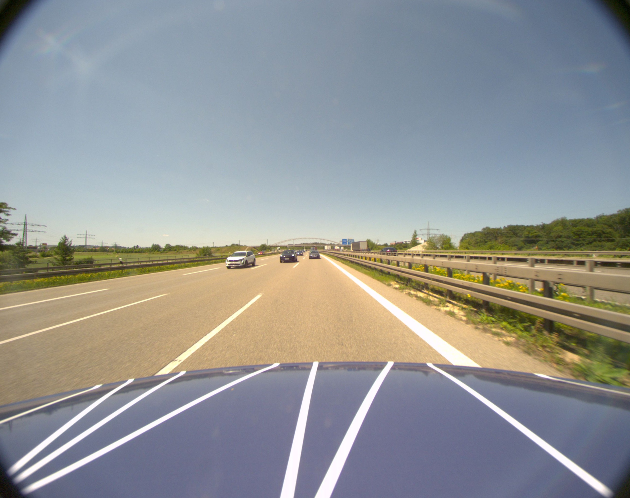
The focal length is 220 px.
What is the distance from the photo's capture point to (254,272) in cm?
1714

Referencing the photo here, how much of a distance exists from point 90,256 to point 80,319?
35.5m

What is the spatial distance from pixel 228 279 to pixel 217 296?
5.38 meters

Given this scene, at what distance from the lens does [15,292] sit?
10.2 m

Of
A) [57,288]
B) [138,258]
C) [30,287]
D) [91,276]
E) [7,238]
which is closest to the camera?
[30,287]

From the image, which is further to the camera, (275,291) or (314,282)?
(314,282)

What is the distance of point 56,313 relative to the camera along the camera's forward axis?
6681mm

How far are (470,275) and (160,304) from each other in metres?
9.15

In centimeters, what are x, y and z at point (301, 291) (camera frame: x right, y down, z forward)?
(-59, 159, 872)

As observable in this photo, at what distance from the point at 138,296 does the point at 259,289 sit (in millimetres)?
4805

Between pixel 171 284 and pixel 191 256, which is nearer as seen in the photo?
pixel 171 284

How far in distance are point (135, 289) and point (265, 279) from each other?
6.15 m

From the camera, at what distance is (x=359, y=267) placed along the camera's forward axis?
17.7 meters

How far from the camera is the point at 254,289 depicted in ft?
31.6

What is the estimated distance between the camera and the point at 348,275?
45.2 ft

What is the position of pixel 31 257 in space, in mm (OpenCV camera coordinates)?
(-35316, 719, 27437)

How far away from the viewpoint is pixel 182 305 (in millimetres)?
7139

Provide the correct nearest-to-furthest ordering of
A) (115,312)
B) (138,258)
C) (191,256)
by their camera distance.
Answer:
1. (115,312)
2. (138,258)
3. (191,256)

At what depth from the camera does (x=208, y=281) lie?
13.0 metres

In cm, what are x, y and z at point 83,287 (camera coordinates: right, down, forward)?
(-1257, 194, 1197)

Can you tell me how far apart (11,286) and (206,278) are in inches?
324

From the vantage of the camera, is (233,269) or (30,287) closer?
(30,287)

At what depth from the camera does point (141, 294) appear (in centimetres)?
926
